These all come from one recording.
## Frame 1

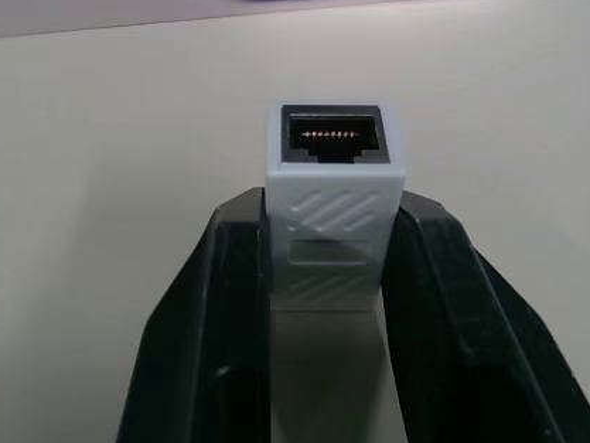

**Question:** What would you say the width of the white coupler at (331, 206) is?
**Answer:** 1.9 cm.

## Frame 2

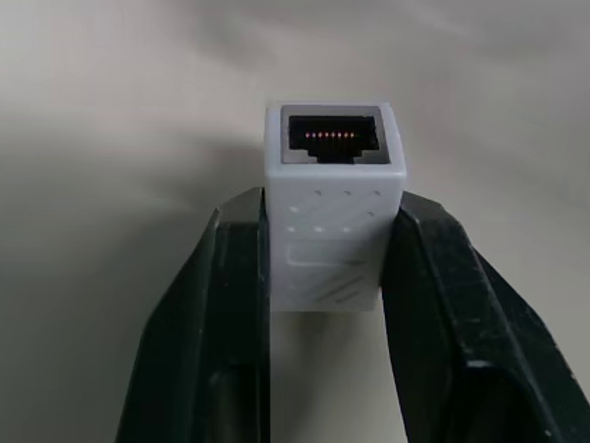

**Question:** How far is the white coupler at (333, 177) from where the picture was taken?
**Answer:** 8.1 cm.

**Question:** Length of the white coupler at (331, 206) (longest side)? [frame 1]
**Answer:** 3.5 cm.

